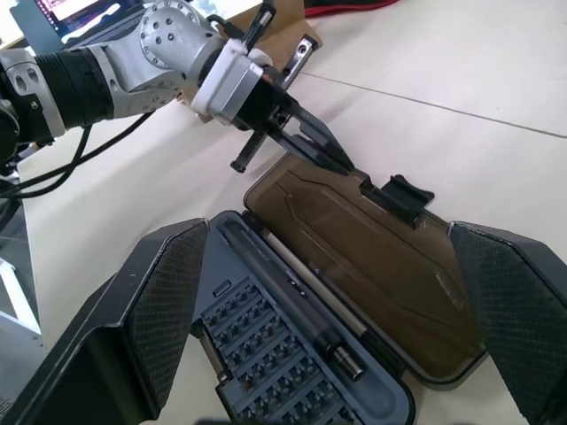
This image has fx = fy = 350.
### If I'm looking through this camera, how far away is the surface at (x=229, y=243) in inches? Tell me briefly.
Around 10.7 inches.

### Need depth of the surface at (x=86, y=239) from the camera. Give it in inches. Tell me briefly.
Estimated at 14.8 inches.

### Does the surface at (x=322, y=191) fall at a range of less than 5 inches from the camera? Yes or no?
no

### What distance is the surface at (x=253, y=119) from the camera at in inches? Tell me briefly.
Around 10.2 inches.

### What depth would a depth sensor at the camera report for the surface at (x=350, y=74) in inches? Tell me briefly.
About 16.2 inches from the camera.

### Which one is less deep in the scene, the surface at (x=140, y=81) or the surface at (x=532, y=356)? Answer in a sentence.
That would be the surface at (x=532, y=356).

